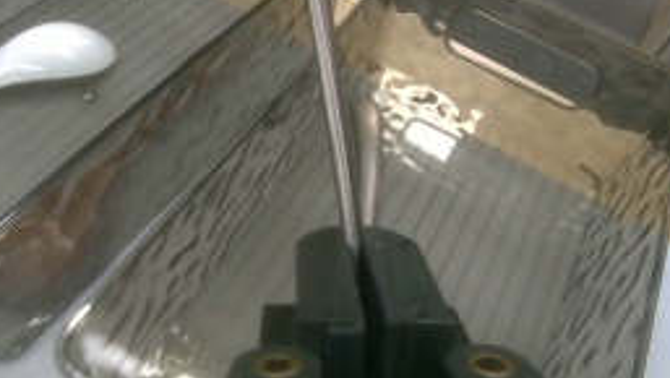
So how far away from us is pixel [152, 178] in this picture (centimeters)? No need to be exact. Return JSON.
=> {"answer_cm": 24}
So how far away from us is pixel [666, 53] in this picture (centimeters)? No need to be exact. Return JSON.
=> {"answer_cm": 149}
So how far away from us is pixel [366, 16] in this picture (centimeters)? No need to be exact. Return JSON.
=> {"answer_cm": 28}
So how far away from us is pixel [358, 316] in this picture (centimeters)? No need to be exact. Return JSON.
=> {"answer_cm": 8}
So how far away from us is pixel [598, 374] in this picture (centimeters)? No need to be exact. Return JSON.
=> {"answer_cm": 20}
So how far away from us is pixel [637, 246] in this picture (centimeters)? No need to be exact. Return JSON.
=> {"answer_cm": 23}
